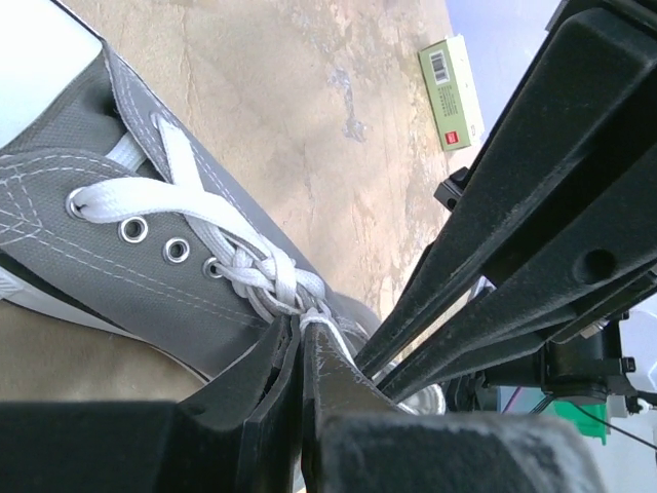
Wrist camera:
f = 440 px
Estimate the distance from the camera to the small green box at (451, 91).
about 46.9 cm
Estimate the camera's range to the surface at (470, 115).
about 48.6 cm
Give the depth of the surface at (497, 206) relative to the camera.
about 12.0 cm
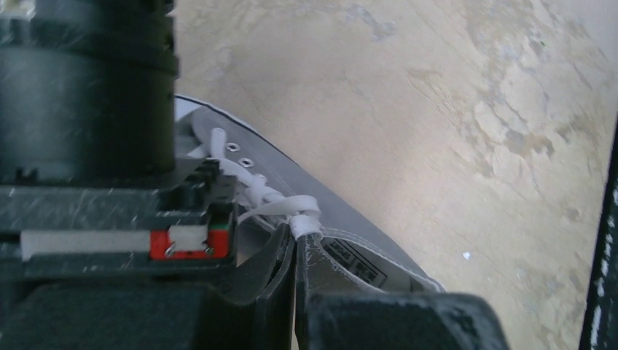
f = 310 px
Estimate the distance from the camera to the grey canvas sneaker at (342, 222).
about 19.6 cm
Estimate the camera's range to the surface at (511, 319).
about 23.0 cm
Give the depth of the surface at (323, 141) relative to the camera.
about 26.7 cm
